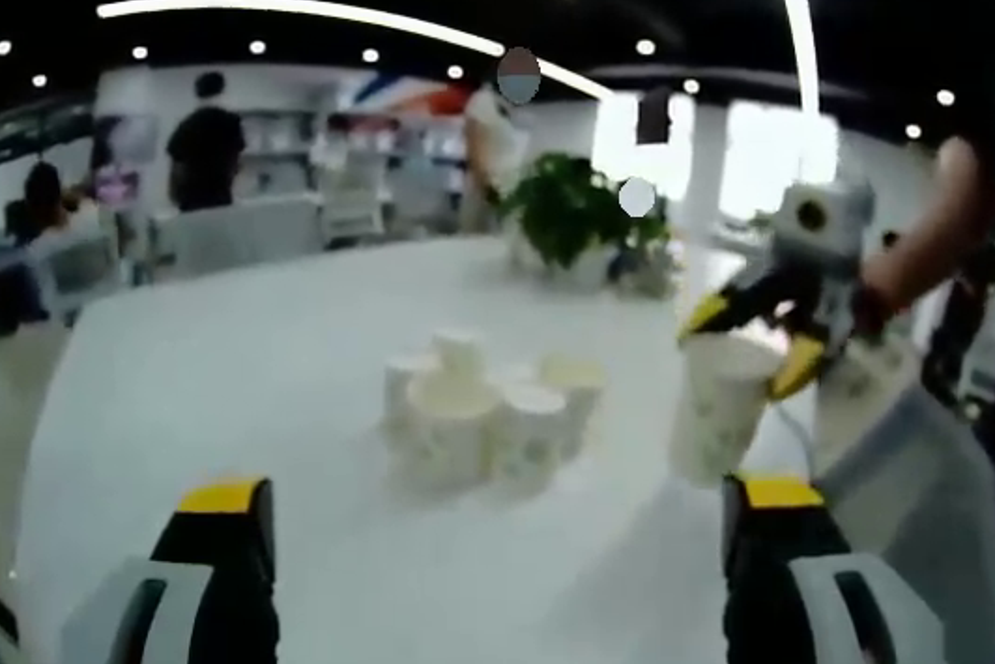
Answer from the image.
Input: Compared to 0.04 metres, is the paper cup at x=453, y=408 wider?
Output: yep
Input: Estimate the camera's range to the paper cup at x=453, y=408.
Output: approx. 297 millimetres
